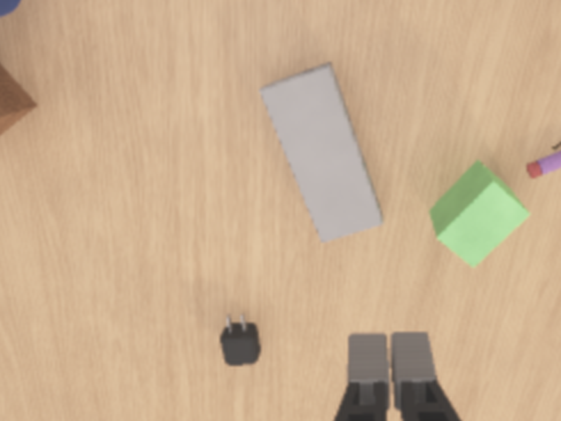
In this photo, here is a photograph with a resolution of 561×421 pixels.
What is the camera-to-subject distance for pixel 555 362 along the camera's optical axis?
437mm

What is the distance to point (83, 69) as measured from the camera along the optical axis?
40.9cm

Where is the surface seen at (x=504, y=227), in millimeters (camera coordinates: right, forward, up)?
(161, 342, -13)

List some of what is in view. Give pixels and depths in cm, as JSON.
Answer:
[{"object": "plug", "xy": [241, 342], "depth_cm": 44.5}, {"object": "block", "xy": [324, 152], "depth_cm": 37.4}]

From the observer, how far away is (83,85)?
0.413m

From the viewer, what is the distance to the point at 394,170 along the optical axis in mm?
397

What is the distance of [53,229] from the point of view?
46.3 centimetres

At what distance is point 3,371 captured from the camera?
0.532m

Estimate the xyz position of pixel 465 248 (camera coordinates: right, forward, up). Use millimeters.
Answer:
(136, 352, -28)

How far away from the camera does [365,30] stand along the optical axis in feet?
1.196

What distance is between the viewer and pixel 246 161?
0.414 meters
